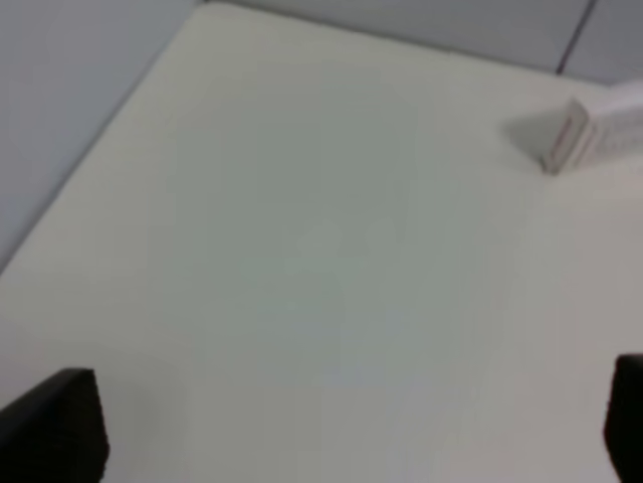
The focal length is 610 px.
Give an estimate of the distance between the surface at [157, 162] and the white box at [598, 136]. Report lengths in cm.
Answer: 38.0 centimeters.
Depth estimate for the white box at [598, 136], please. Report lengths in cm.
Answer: 53.6 centimeters.
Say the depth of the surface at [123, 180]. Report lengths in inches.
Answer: 19.7 inches.
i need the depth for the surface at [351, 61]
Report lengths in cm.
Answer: 63.2 centimeters.
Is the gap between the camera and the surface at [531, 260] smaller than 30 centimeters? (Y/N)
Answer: N.
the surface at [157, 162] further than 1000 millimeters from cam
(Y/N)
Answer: N.
